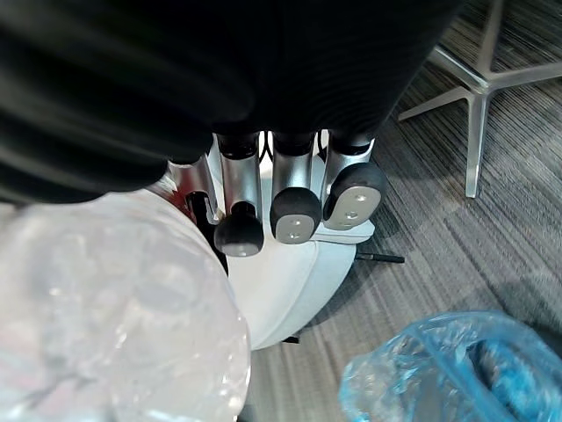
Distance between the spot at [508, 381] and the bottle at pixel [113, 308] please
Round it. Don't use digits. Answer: Forty-three centimetres.
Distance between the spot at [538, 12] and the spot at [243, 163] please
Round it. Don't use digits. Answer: Seventy-eight centimetres.
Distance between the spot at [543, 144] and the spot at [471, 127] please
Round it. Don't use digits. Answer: Thirteen centimetres.
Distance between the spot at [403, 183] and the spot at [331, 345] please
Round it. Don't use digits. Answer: Sixty-six centimetres.
